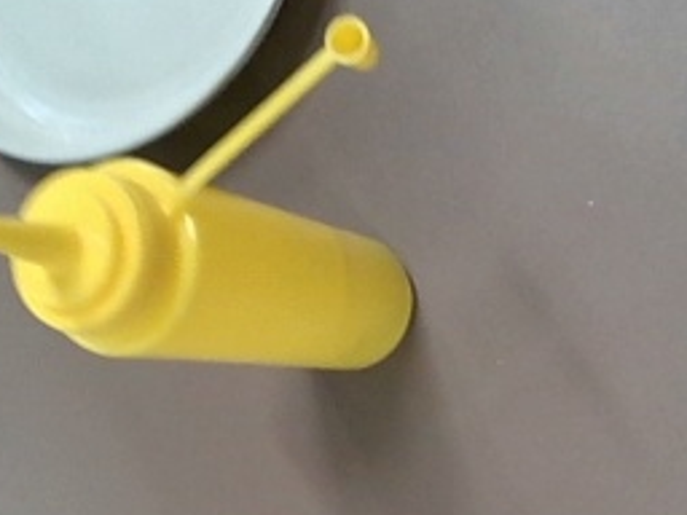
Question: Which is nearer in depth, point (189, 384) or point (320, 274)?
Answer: point (320, 274)

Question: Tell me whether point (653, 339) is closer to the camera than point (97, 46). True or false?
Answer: true

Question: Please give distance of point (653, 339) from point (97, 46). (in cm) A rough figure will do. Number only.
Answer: 25

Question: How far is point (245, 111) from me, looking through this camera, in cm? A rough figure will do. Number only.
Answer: 40

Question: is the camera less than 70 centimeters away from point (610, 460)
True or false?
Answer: true

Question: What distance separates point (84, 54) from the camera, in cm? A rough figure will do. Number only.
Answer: 43

